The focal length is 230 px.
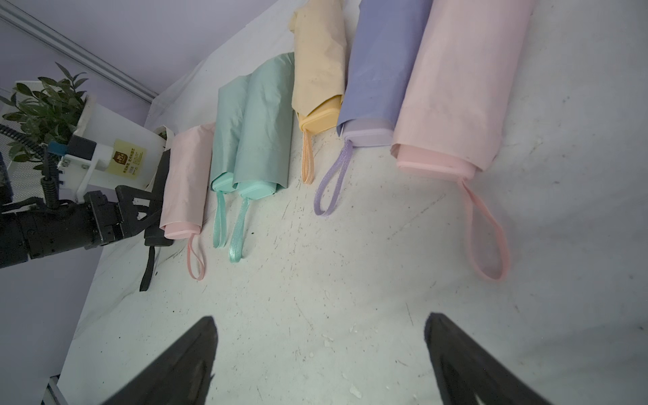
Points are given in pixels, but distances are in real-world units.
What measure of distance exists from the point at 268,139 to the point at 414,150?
16.8 centimetres

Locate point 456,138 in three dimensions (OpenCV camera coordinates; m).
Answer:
(0.091, -0.038, 0.151)

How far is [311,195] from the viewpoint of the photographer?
0.252 m

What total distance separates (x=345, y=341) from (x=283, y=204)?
0.483 feet

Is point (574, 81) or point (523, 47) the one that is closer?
point (574, 81)

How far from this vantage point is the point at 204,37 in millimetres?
530

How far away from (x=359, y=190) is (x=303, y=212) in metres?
0.067

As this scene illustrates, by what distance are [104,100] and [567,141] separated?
3.096ft

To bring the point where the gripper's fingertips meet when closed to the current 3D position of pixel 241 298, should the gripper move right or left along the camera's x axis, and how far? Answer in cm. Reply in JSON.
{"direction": "left", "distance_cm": 9.2}

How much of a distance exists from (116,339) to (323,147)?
1.601 ft

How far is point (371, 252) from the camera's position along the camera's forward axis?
195 millimetres

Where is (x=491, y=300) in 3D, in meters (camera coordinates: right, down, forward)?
(0.109, 0.060, 0.143)

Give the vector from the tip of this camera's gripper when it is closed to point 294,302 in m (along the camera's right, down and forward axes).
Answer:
(-0.026, 0.043, 0.128)

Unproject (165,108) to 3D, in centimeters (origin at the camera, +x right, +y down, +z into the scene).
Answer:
(-43.8, -23.9, 64.1)

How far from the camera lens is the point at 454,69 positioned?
0.158 m

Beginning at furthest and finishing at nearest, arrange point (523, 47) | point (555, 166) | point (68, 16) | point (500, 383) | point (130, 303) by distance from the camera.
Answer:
point (68, 16), point (130, 303), point (523, 47), point (555, 166), point (500, 383)

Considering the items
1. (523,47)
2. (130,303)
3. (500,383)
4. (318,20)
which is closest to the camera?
(500,383)

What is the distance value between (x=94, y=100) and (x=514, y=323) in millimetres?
642

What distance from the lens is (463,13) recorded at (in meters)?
0.163

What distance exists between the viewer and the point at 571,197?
13.7 cm

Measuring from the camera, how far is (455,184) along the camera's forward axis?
17.4 cm

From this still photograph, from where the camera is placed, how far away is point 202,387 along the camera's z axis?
0.279 feet

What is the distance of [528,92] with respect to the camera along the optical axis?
165 mm

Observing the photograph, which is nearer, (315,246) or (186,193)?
(315,246)

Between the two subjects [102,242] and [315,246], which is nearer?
[315,246]

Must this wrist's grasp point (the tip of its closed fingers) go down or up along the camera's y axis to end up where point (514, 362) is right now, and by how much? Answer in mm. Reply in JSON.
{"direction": "down", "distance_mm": 37}

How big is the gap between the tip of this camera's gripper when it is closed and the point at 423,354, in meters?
0.103
